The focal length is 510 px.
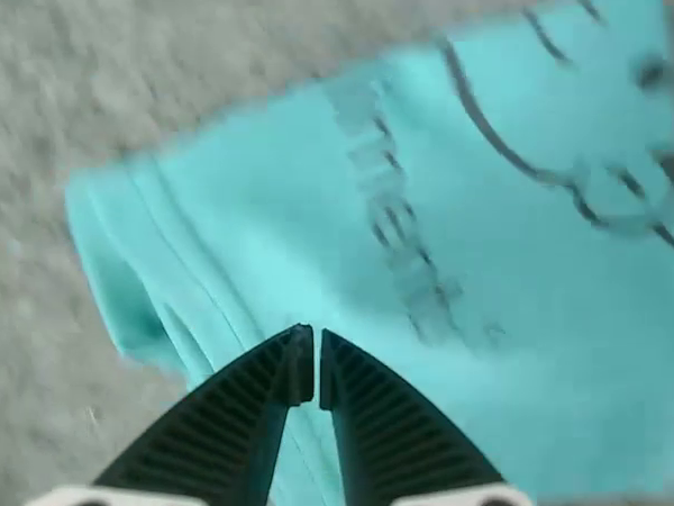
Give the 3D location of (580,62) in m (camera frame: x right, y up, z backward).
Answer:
(0.072, 0.056, -0.149)

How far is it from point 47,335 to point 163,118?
0.291ft

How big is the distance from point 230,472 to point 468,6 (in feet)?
0.441

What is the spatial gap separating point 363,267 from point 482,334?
46 mm

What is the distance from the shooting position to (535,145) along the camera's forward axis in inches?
6.17

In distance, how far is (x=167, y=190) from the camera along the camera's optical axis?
164 millimetres

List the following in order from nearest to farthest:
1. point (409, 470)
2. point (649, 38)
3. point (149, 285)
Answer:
point (409, 470) < point (649, 38) < point (149, 285)

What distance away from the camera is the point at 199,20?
0.147m

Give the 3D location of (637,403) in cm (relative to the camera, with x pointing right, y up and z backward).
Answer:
(10.3, -5.2, -17.2)

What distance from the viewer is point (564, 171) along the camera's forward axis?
0.157 meters

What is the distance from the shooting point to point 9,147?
0.522 feet

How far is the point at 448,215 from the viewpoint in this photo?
0.519 ft

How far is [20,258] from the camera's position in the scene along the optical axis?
17.1 centimetres

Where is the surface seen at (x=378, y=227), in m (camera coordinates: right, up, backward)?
(0.013, 0.008, -0.157)

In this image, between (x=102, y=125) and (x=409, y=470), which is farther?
(x=102, y=125)

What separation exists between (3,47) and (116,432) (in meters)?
0.136

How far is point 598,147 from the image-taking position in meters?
0.156

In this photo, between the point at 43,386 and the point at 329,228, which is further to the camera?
the point at 43,386

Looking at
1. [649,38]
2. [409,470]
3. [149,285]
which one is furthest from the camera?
[149,285]

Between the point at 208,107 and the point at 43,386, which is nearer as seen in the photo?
the point at 208,107

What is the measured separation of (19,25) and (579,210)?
6.86 inches

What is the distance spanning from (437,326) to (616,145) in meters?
0.079

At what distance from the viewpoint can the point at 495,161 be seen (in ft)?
0.519
